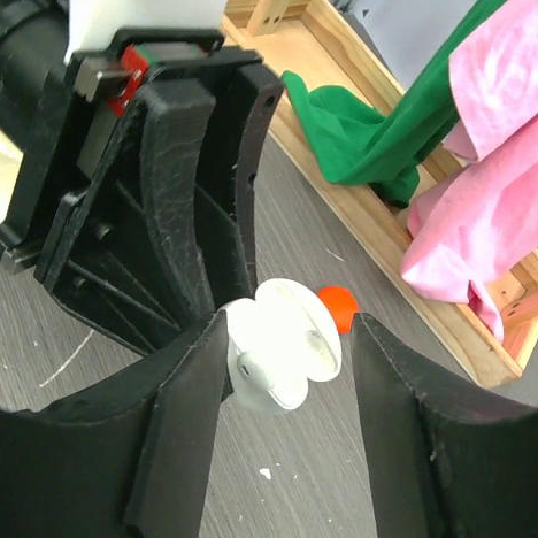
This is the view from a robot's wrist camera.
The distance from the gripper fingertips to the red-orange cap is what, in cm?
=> 30.8 cm
